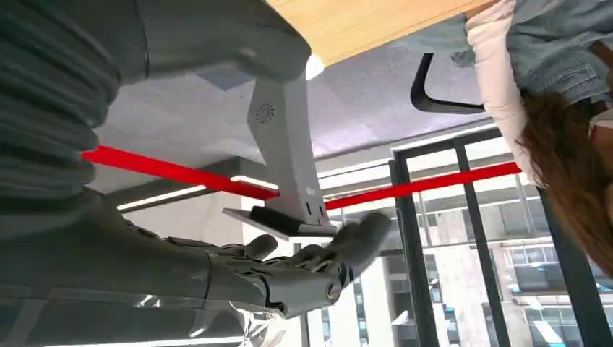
Between the spot at (293, 102) and the spot at (345, 99), the more distant from the lens is the spot at (345, 99).
Between the spot at (409, 208) and the spot at (364, 186), the more distant from the lens is the spot at (364, 186).
Between the spot at (576, 96) and the spot at (453, 201), the more distant from the lens is the spot at (453, 201).
The distance from the camera to the spot at (502, 62) is 0.7 m.
As the crow flies, the spot at (502, 62) to the spot at (409, 208) is 2.9 m.
As the crow flies, the spot at (364, 186) to the spot at (293, 102) is 2.7 m.
